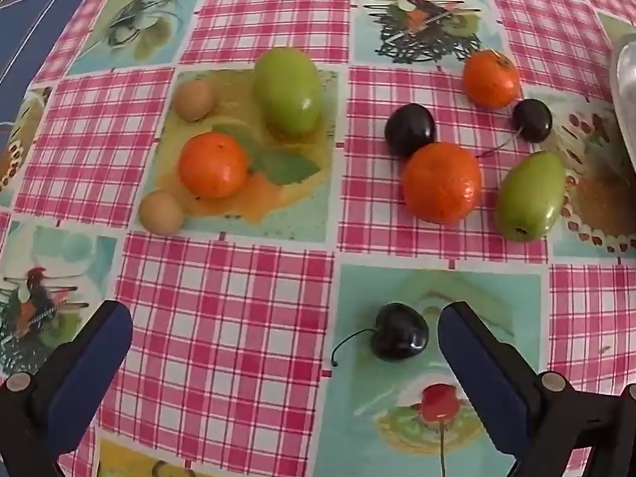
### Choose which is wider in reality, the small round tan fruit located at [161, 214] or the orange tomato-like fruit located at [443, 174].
orange tomato-like fruit

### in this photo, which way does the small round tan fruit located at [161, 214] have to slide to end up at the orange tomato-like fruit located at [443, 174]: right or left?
right

